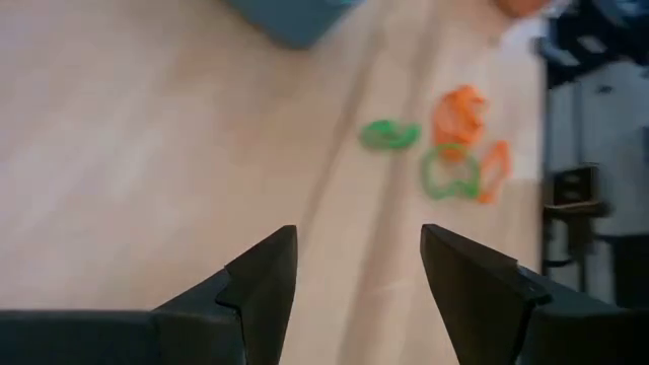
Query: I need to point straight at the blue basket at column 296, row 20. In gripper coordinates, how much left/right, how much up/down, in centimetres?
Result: 3.0 cm to the left and 8.2 cm up
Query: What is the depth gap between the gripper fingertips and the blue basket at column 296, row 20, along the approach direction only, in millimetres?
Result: approximately 130 mm
